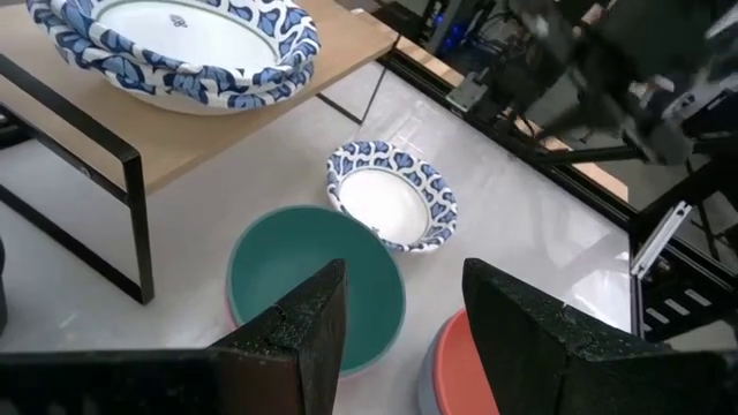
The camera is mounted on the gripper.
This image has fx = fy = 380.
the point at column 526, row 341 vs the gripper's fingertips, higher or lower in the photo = lower
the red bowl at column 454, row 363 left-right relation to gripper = right
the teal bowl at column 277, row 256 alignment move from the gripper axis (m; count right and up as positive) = (-0.09, -0.10)
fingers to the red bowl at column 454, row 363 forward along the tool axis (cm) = 17
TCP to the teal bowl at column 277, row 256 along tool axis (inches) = 8
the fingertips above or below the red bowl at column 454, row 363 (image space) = above
